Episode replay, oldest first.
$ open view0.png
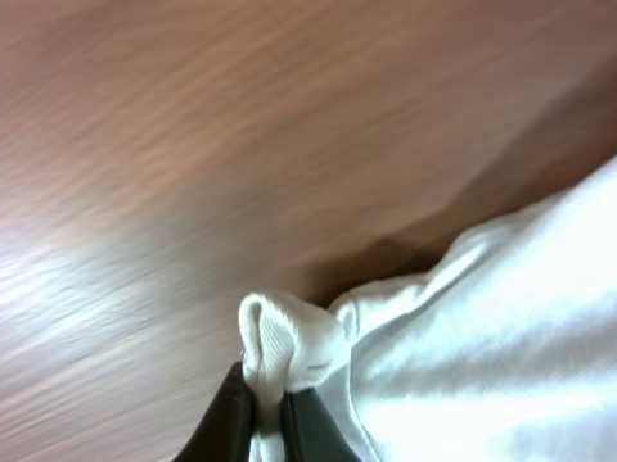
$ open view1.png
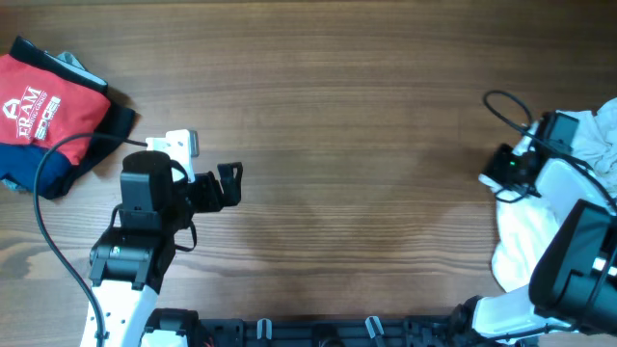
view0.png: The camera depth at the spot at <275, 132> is 98 millimetres.
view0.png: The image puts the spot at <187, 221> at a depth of 102 millimetres.
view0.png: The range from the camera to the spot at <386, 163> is 97 millimetres.
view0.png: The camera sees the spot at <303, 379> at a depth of 87 millimetres.
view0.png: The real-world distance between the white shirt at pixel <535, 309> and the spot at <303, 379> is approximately 56 millimetres.
